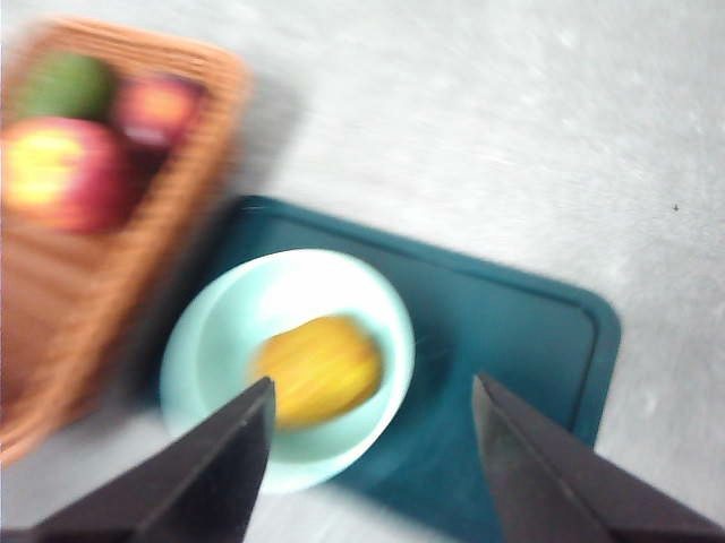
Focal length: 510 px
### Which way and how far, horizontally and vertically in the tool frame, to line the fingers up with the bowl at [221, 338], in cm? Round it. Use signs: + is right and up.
[-8, -7]

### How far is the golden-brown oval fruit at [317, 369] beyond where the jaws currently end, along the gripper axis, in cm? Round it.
12

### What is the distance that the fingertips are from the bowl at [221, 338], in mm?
182

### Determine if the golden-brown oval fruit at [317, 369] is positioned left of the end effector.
Yes.

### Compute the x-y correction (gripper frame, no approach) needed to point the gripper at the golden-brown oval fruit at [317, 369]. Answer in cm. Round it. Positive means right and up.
[-3, -7]

